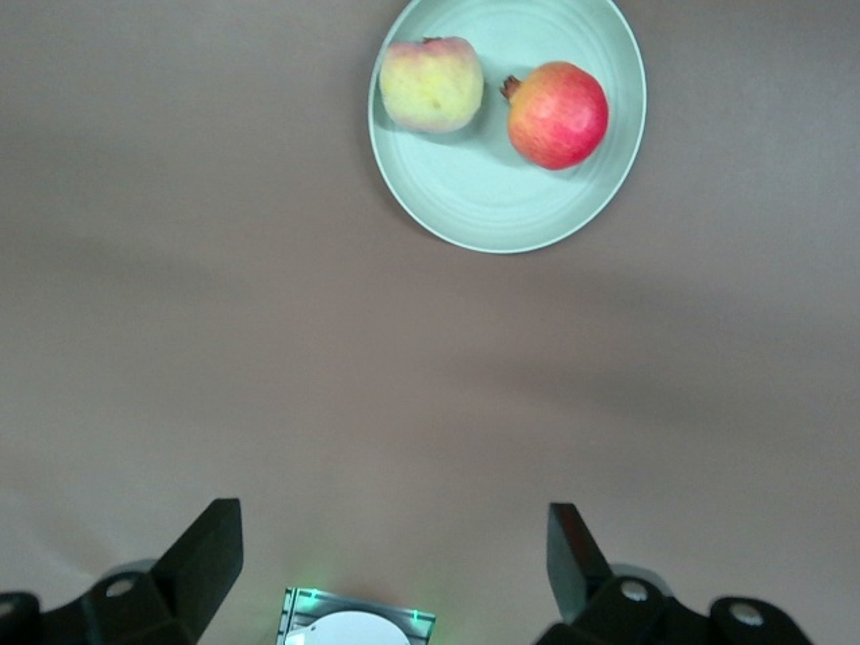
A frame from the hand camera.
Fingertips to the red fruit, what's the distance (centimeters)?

Approx. 32.0 centimetres

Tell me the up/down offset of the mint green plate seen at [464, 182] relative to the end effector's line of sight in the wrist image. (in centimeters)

Up: 15.1 centimetres

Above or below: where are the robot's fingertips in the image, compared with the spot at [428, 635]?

Above

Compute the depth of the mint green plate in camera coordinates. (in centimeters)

Approx. 46.2 centimetres

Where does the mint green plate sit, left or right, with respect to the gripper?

Right

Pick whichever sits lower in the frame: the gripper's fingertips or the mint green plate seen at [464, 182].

The gripper's fingertips

